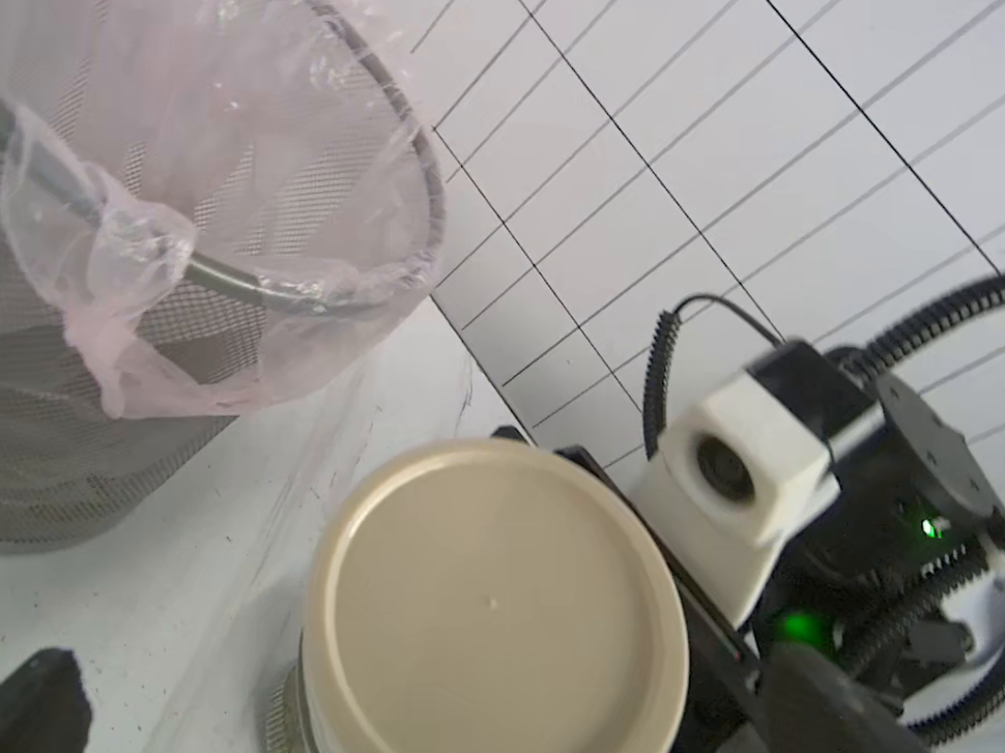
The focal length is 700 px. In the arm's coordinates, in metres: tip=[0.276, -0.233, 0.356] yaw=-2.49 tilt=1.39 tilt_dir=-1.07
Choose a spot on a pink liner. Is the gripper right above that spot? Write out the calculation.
Pink liner: at (119, 278)
Going straight down, the gripper lands: below the image
Gap right in the image ≈ -0.046 m
Gap up in the image ≈ 0.117 m
Image right, in the arm's axes = (cos(yaw), sin(yaw)) = (cos(-2.49), sin(-2.49)) = (-0.795, -0.606)
Image up, in the arm's axes = (-sin(yaw), cos(yaw)) = (0.606, -0.795)
Move = gap right × image right + gap up × image up = -0.046 × (-0.795, -0.606) + 0.117 × (0.606, -0.795) = (0.107, -0.065) m
Goal = tip + move = (0.276, -0.233) + (0.107, -0.065) = (0.383, -0.298) m
Distance to move = √(0.107² + (-0.065)²) = 0.125 m
Lined up (within 0.02 m)? 0.125 ≥ 0.02, so no
